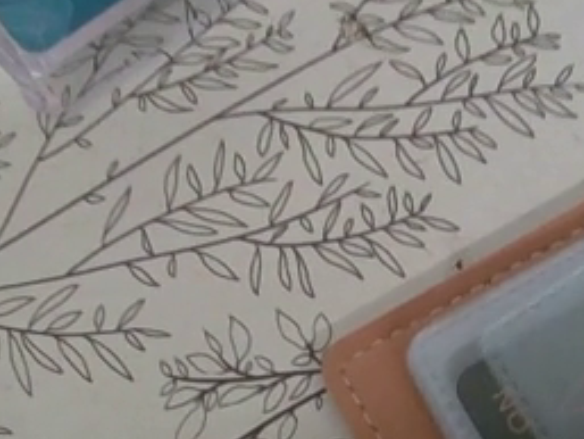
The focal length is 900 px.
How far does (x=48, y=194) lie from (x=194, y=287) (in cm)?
2.9

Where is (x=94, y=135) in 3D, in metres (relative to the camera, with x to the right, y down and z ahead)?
(-0.031, -0.013, 0.142)

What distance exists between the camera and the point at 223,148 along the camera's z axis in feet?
0.449

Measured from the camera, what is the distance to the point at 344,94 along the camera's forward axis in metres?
0.135

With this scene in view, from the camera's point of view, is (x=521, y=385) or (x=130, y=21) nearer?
(x=521, y=385)

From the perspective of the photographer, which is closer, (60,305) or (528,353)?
(528,353)

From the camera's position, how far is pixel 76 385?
5.28 inches

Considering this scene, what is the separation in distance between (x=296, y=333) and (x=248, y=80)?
0.040 metres

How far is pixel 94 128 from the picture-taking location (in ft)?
0.465

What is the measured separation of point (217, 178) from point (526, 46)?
0.163ft

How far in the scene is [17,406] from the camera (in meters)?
0.135

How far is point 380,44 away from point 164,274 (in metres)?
0.048

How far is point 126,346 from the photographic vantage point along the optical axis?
0.134 meters

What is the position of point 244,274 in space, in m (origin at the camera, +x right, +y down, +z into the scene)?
(-0.007, 0.008, 0.132)

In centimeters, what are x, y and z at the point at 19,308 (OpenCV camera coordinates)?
(-4.2, 1.4, 13.8)

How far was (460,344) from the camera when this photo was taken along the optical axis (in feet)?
0.379

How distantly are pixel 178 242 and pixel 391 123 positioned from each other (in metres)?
0.037

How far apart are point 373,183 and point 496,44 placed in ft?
0.090

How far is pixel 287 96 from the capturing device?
137mm

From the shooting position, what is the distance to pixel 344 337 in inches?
5.01
